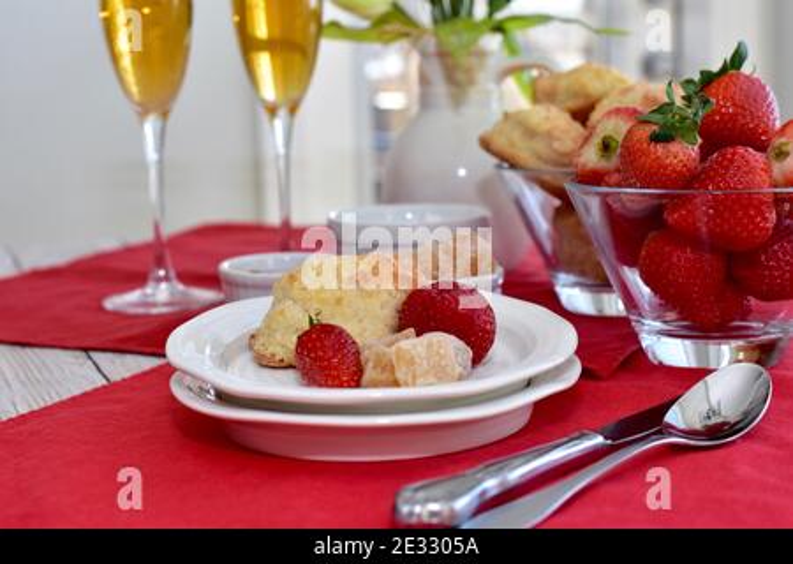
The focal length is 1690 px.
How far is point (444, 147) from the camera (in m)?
1.080
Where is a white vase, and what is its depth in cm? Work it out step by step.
Position in the image: (455, 145)
Opposite edges: (432, 43), (504, 267)
Apparent span = √((504 - 432)² + (267 - 43)²) = 235 px
Actual span ≈ 15.1 cm
Depth = focal length · actual span / apparent span = 1690 · 15.1 / 235 = 108.6 cm
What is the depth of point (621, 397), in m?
0.728
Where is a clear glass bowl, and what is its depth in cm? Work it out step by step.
Position in the image: (563, 240)
Opposite edges: (524, 170), (603, 316)
Apparent span = √((603 - 524)² + (316 - 170)²) = 166 px
Actual span ≈ 9.2 cm
Depth = focal length · actual span / apparent span = 1690 · 9.2 / 166 = 93.7 cm
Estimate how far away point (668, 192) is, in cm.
73.5
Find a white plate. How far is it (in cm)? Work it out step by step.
Position in the image: (376, 429)
Opposite edges: (182, 404), (577, 379)
Apparent span = √((577 - 182)² + (404 - 379)²) = 396 px
Actual span ≈ 14.9 cm
Depth = focal length · actual span / apparent span = 1690 · 14.9 / 396 = 63.6 cm
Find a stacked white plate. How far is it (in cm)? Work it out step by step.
Position in the image: (369, 411)
Opposite edges: (171, 390), (577, 379)
Apparent span = √((577 - 171)² + (390 - 379)²) = 406 px
Actual span ≈ 15.6 cm
Depth = focal length · actual span / apparent span = 1690 · 15.6 / 406 = 64.9 cm
